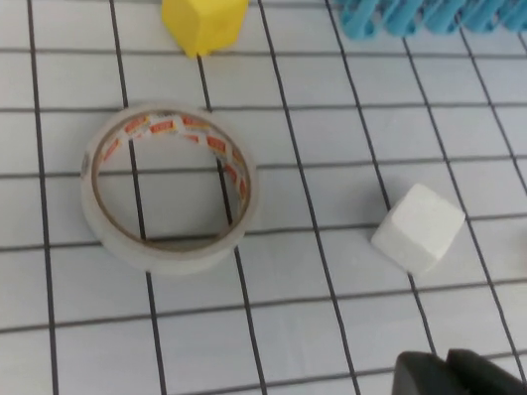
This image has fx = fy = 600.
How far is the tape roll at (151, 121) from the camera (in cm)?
32.9
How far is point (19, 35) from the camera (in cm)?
37.4
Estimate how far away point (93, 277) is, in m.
0.32
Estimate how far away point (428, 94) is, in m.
0.42
